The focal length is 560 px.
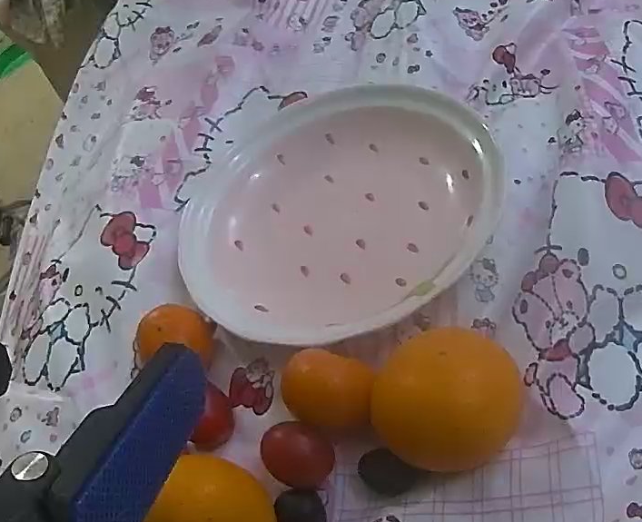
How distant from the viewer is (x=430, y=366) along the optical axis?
0.707ft

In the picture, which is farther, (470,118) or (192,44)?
(192,44)

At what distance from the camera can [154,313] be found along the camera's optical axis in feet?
0.972

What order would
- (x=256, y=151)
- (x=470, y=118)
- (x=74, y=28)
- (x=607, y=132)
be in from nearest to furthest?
(x=607, y=132), (x=470, y=118), (x=256, y=151), (x=74, y=28)

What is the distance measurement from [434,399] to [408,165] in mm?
185

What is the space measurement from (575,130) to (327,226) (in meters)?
0.161

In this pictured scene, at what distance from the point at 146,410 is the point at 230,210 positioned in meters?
0.274

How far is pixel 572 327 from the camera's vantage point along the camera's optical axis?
0.234 meters

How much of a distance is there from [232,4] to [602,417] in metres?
0.506

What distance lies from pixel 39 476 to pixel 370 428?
194 mm

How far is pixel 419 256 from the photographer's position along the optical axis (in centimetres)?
30.6

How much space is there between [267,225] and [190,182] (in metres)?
0.077

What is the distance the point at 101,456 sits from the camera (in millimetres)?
84

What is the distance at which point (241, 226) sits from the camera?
0.363m

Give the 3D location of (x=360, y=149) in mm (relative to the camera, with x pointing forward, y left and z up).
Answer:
(375, -26, 75)

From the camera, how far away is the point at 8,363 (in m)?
0.156

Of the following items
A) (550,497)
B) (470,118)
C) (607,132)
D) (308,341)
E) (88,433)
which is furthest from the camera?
(470,118)

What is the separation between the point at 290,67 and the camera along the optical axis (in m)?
0.454

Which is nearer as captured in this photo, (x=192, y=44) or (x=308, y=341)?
(x=308, y=341)

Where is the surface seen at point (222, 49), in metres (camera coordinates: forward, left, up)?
(0.478, 0.094, 0.186)

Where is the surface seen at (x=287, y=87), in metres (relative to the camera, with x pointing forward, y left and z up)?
(0.438, 0.030, 0.138)

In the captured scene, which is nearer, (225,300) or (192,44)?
(225,300)

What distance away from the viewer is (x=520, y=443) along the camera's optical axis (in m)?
0.216
